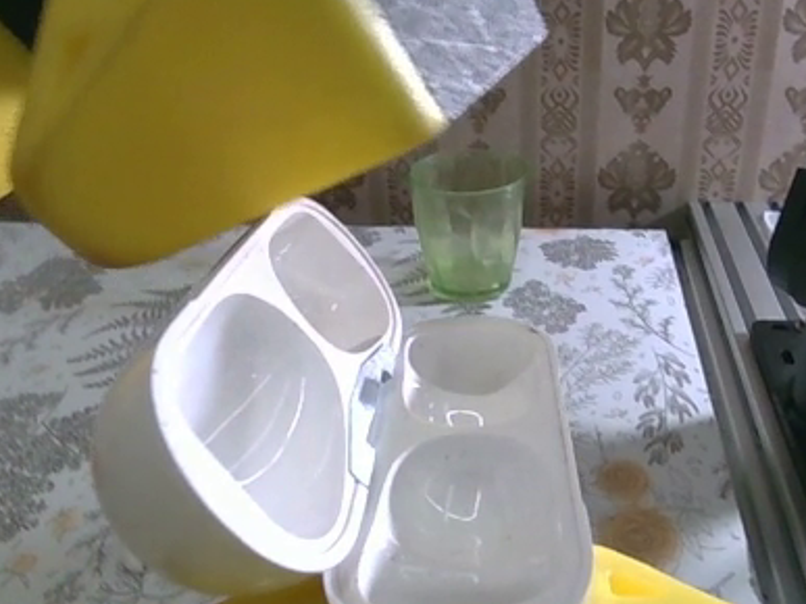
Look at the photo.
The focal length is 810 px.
[request] Which way does the green cup slide in the picture if it's pulled toward the lid, right or left?
[reply] left
[request] If the green cup and the lid were packed in a box in reverse order from how the photo shows them, which side would the lid be on, left or right?
[reply] right
[request] If this image loads line by line from the bottom up, which of the lid or the green cup appears on screen first?
[reply] the lid
[request] To drag a selection box from the center of the lid to the center of the green cup in top-origin pixel coordinates, would the y displacement be negative or positive?
[reply] negative
